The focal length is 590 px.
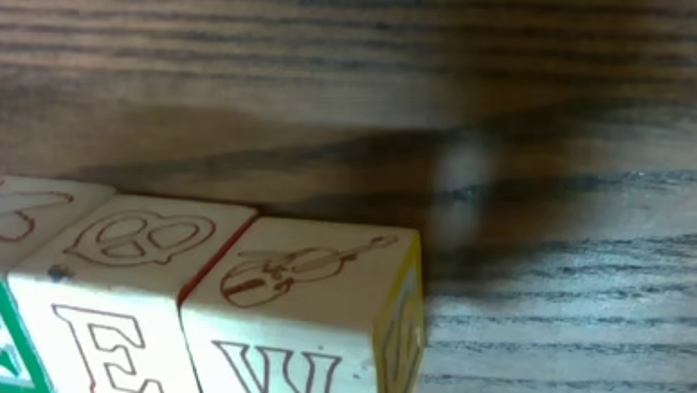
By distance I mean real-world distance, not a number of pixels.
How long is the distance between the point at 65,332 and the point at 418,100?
68mm

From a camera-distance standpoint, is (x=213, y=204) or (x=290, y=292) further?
(x=213, y=204)

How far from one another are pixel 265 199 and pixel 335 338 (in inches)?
1.47

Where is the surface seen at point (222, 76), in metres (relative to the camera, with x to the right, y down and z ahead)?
(-0.021, -0.020, 0.103)

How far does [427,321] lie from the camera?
0.112 metres

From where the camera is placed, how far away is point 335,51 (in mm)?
95

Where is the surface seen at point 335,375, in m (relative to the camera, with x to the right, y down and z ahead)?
(-0.002, 0.027, 0.086)

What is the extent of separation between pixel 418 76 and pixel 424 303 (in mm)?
44

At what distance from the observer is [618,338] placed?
0.100 meters

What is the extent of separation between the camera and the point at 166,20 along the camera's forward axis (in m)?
0.102

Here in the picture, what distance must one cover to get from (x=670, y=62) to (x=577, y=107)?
1.4cm

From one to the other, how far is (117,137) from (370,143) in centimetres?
5.0

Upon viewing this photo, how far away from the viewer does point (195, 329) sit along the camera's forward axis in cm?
8.9

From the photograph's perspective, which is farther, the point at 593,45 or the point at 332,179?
the point at 332,179

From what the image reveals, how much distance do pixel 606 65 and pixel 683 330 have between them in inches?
1.95

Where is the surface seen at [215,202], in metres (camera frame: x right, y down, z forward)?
(-0.025, 0.001, 0.116)

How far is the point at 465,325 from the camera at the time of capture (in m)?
0.110

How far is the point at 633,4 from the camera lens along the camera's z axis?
77 mm

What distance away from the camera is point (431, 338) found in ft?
0.374

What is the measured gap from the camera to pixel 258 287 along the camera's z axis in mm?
91

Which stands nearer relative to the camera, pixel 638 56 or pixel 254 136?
pixel 638 56
